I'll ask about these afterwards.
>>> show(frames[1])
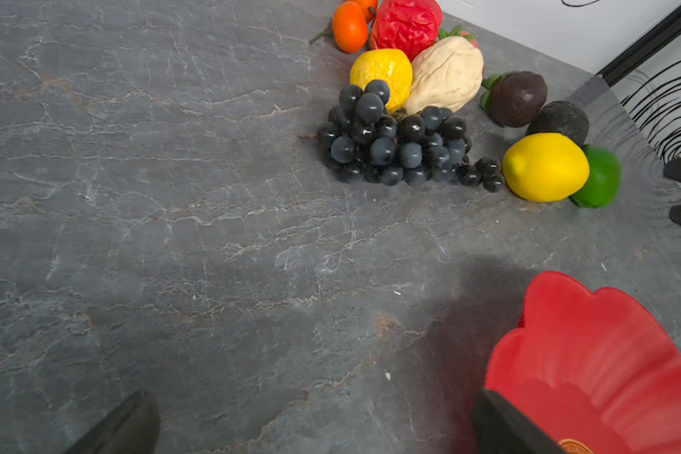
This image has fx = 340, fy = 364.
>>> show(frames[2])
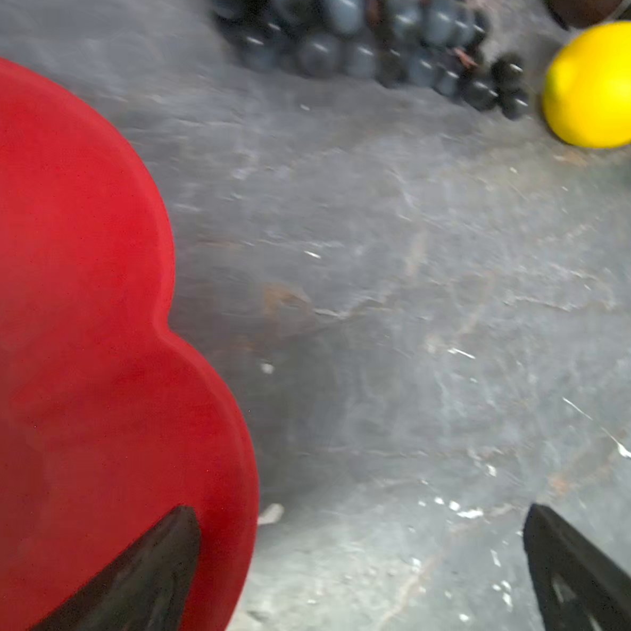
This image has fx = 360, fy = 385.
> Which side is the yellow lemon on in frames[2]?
right
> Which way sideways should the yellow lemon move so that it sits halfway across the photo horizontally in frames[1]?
left
